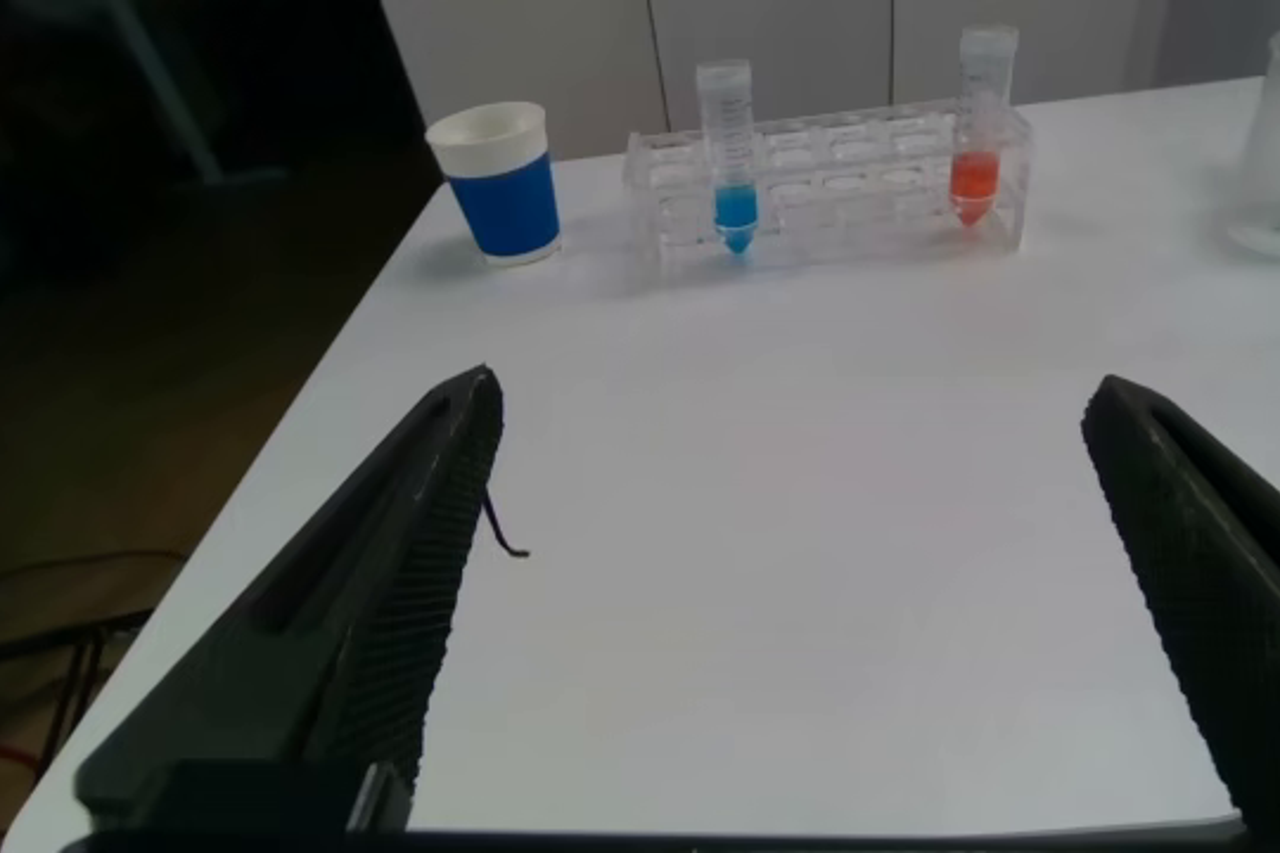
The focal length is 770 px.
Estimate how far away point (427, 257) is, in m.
0.558
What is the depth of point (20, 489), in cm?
171.8
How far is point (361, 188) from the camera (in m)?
2.827
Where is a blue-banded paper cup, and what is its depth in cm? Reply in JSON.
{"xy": [515, 223], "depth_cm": 51.4}
